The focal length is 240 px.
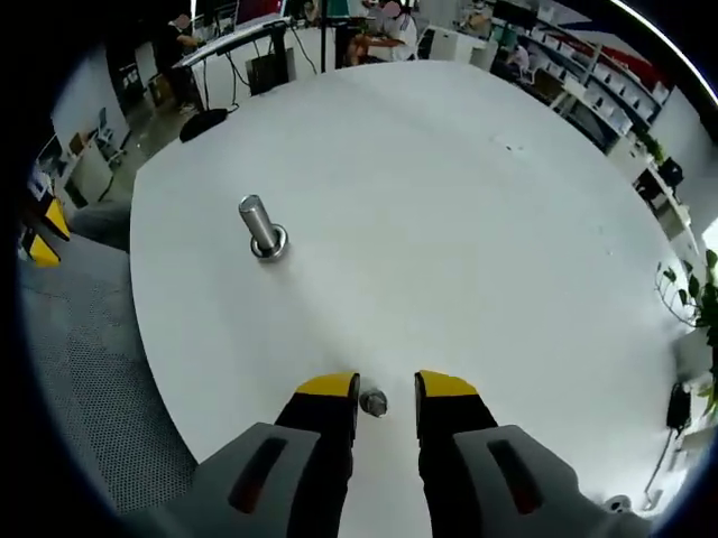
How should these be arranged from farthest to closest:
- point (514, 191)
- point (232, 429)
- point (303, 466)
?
point (514, 191) → point (232, 429) → point (303, 466)

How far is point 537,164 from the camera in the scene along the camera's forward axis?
13.02 inches

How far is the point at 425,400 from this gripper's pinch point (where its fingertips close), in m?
0.05

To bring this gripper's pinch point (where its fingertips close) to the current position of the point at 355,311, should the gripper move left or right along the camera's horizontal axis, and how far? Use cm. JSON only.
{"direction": "left", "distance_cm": 2.8}

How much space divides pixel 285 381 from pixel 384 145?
30.6cm

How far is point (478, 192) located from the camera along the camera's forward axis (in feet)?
0.89

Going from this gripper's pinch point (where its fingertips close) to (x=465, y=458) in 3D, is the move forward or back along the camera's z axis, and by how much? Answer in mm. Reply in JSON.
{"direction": "back", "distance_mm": 85}

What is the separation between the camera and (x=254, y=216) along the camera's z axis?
0.525ft

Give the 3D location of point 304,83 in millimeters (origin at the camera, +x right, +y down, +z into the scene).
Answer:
(-170, -444, 420)

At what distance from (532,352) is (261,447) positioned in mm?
233

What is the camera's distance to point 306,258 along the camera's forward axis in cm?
21.3

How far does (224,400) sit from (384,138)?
36.8cm

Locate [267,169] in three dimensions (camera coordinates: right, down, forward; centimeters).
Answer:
(-14.0, -12.9, 26.6)

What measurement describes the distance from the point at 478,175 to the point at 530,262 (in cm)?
13.9

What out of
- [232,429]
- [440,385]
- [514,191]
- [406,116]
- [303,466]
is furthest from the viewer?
[406,116]

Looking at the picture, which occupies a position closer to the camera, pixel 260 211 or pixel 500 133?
pixel 260 211

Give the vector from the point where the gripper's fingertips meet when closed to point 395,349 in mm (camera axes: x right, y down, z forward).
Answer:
(5, 9, 55)

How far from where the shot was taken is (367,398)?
0.16 m

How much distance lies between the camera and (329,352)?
0.584 feet

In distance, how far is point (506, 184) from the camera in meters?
0.29

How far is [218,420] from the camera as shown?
13.9 centimetres

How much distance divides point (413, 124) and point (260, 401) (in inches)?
16.39

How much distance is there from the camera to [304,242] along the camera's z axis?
22.0 cm

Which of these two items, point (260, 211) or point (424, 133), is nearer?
point (260, 211)

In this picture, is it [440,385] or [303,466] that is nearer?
[303,466]

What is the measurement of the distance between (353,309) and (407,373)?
6.9cm

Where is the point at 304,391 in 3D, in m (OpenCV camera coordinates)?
(-0.029, 0.051, 0.086)
